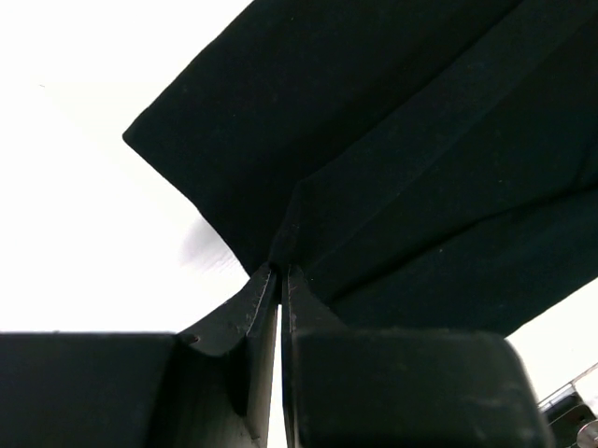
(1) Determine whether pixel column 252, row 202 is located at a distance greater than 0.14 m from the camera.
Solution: Yes
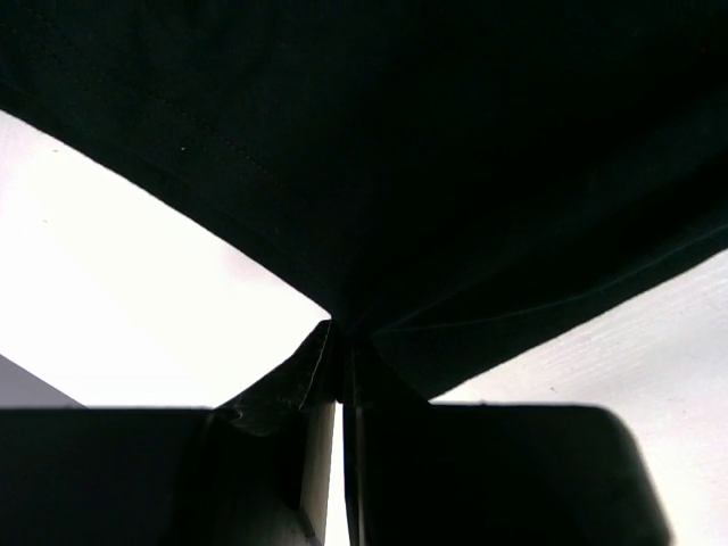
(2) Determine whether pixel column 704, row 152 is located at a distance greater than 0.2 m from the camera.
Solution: No
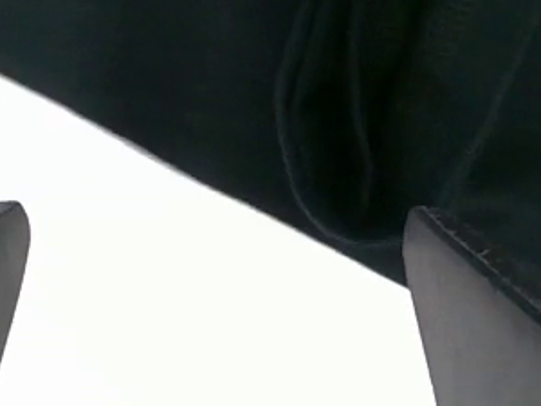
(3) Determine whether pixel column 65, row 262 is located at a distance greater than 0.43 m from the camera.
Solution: No
